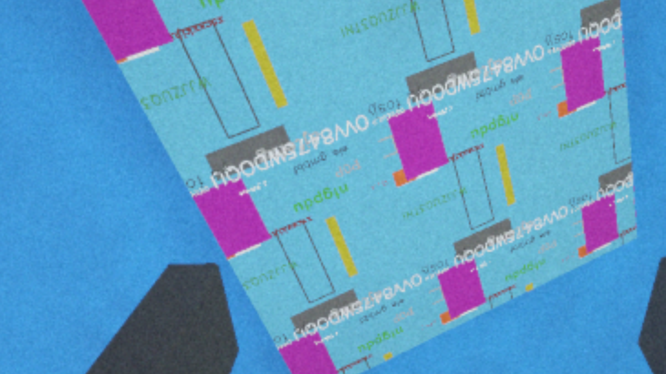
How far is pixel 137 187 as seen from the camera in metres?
0.200

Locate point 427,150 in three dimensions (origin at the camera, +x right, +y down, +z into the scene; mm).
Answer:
(34, -13, 188)

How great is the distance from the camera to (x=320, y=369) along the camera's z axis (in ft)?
0.695

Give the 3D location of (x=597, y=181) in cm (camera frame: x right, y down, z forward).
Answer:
(10.8, -0.2, 20.9)

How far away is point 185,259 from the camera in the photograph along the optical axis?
0.213m

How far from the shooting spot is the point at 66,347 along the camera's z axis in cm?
21.6

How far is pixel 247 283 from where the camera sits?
0.192 meters

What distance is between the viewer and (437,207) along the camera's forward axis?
0.197 m

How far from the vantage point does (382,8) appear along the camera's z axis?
16.8 centimetres

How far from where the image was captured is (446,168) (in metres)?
0.192
